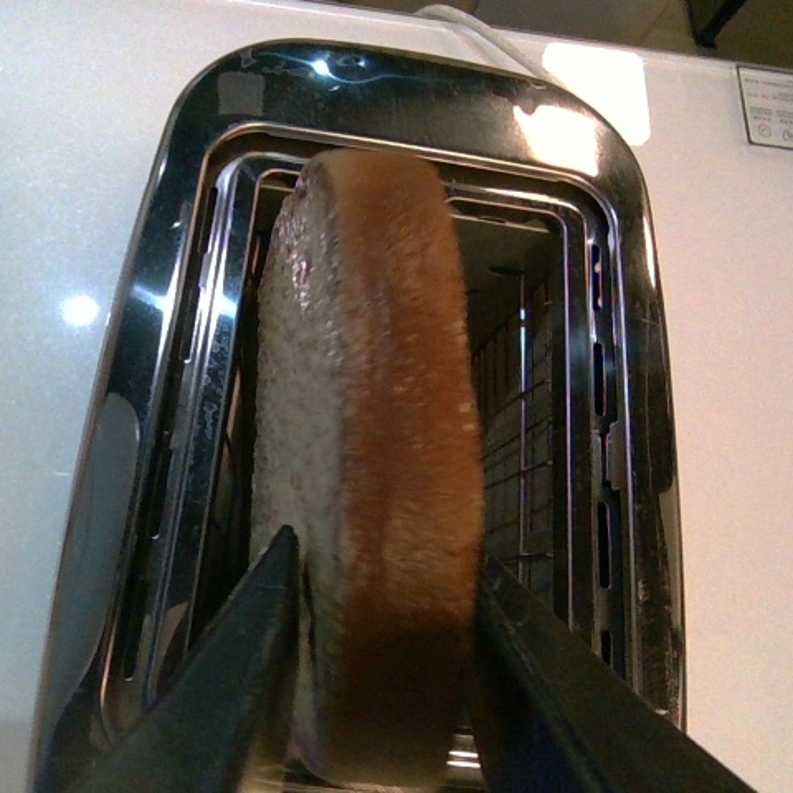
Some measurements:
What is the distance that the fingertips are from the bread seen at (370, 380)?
1.2in

